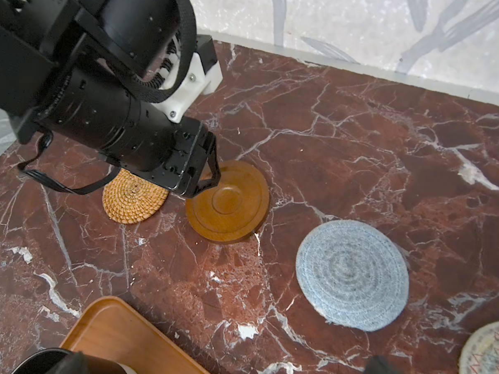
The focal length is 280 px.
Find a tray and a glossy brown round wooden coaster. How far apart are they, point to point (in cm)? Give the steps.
Tray: at (113, 334), depth ≈ 32.2 cm
Glossy brown round wooden coaster: at (227, 211), depth ≈ 35.0 cm
Gap in the image plane ≈ 18.5 cm
Depth gap = 35.0 − 32.2 = 2.8 cm
Straight-line distance = √(gap in the image plane² + depth gap²) = √(18.5² + 2.8²) = 18.7 cm
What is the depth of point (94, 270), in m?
0.369
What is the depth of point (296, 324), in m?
0.285
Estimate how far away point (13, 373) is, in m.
0.222
